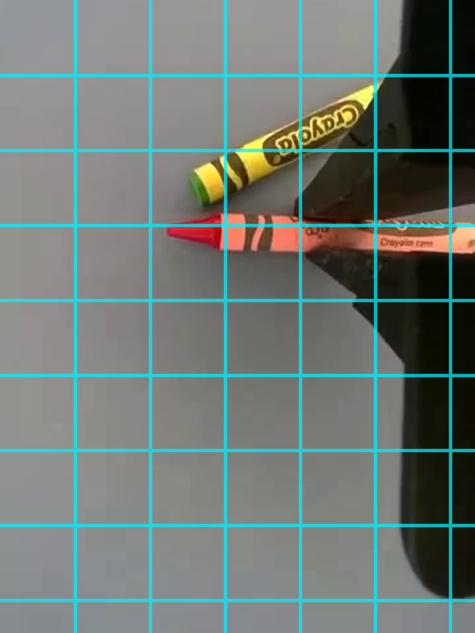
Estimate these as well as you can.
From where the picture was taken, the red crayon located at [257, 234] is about 95 mm away.
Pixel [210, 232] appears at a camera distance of 95 mm.
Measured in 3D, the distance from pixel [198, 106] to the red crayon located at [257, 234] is 36 mm.
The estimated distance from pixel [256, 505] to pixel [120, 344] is 48 mm.
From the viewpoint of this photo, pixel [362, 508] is 103 mm away.
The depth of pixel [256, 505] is 99 mm.
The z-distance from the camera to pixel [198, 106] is 101 mm.
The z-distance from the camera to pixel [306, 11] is 107 mm.
